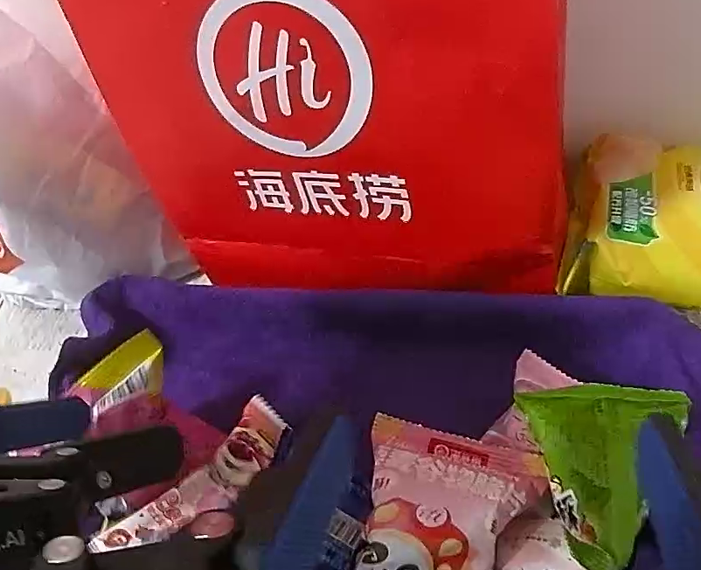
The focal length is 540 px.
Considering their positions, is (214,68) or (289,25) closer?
(289,25)

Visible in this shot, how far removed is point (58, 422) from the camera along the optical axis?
203 mm

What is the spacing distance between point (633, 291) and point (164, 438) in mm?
225

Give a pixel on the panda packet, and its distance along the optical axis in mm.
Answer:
(427, 549), 178 mm

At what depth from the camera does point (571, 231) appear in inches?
10.66

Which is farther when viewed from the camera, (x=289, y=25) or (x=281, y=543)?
(x=289, y=25)

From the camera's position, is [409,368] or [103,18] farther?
[409,368]

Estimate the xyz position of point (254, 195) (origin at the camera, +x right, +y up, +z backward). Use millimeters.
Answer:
(-51, 45, -276)

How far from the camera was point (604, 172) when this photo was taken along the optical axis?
0.899 ft

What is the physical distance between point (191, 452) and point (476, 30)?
219 mm

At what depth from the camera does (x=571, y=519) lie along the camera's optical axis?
16.5cm

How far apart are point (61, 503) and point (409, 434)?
0.499 feet

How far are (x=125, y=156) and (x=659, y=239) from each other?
0.328 m

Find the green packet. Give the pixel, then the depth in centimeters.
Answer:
(592, 466), 17.0 centimeters

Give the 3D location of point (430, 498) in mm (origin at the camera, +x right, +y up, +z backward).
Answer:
(27, -81, -193)

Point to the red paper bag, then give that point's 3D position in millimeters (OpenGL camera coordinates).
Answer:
(343, 55), at (-6, 87, -194)

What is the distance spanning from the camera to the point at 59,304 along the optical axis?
40.2 centimetres

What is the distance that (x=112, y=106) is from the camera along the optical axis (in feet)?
0.848

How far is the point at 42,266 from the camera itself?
13.11 inches

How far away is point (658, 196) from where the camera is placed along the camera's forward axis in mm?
251
